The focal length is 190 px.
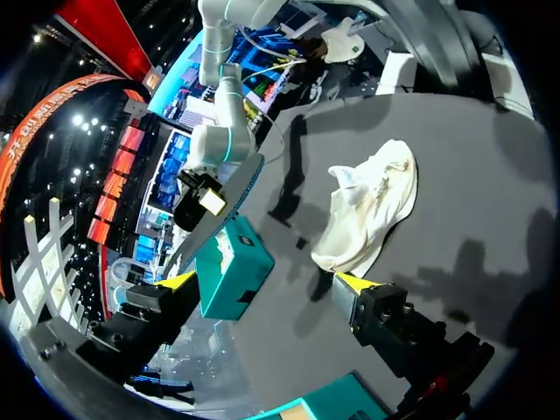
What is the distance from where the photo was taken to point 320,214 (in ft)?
1.561

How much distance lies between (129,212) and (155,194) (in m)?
1.250

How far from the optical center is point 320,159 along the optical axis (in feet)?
1.809

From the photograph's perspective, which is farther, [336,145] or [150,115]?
[150,115]

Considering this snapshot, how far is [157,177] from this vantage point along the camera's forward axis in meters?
5.606

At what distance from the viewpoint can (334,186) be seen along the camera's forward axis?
465 mm

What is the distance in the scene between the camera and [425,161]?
0.876 feet

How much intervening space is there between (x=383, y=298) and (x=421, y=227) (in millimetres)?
286

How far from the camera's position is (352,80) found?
1.692 m

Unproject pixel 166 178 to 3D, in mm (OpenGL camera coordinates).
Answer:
(-3836, 1120, -5777)

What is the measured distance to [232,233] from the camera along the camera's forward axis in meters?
0.615

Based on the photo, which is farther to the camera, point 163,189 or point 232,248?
point 163,189

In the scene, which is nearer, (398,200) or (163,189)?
(398,200)

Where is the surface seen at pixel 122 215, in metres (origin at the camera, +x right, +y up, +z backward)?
(-5.598, -0.232, -5.135)

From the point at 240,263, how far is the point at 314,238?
0.220 m

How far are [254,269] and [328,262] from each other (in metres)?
0.308

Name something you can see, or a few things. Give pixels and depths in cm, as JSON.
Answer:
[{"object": "teal box", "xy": [232, 267], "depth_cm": 50.0}, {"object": "sneaker", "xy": [372, 206], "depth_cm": 26.2}]

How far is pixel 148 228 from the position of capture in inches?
227.86
